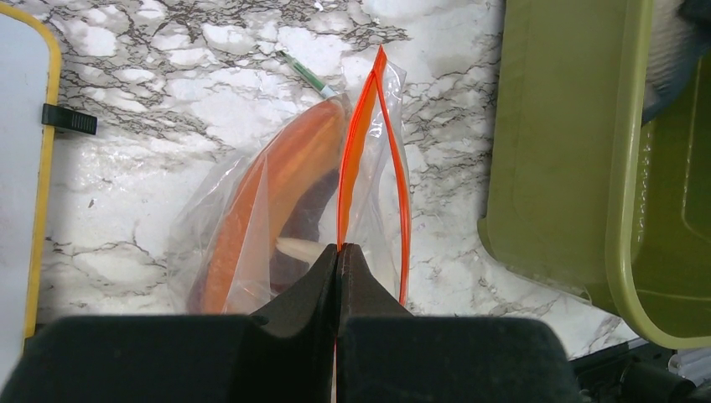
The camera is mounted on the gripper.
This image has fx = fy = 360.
- From where this photo was taken, how far away is point [26, 40] in meters? Roughly is fine. Return JSON.
- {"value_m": 0.22}
- Looking from the camera, how much further away is point [524, 201] than point [93, 300] in meters? Roughly is fine. Return JSON.
- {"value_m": 0.05}
- Depth comparison between point [572, 65] and point [446, 66]: which is farther? Return JSON.
- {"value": "point [446, 66]"}
- Can you tell how far point [84, 33] is from the camera in meters? Roughly is fine. Return JSON.
- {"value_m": 0.26}
- Estimate how far from the lens point [528, 61] is. Report lengths in meters. Roughly is fine. Return JSON.
- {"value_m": 0.31}
- how far apart point [524, 201] and point [572, 65]
Report lengths in meters. Roughly is fine. Return JSON.
- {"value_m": 0.11}
